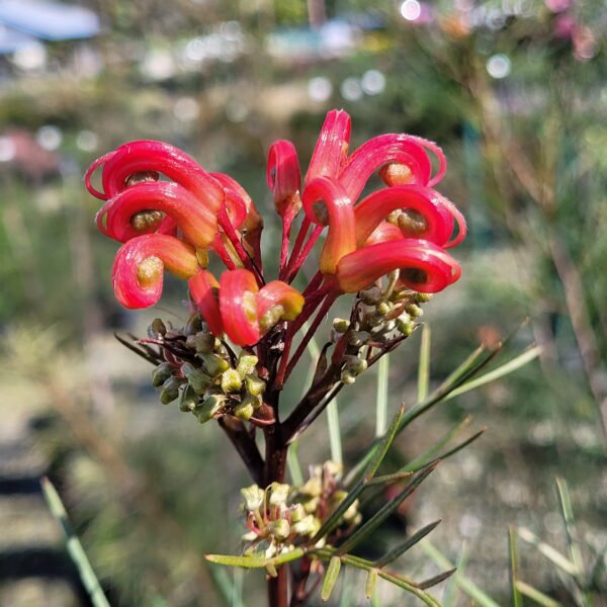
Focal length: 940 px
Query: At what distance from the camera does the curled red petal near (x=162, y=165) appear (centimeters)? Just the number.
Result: 10.6
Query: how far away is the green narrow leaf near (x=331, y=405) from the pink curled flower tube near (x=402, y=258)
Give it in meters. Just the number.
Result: 0.037
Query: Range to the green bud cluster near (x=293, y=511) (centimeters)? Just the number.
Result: 10.9
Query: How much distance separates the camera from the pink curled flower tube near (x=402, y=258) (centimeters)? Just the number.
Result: 9.8
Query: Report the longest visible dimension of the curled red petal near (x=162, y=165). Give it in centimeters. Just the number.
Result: 1.5
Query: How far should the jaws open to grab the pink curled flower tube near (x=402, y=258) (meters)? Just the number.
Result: 0.005
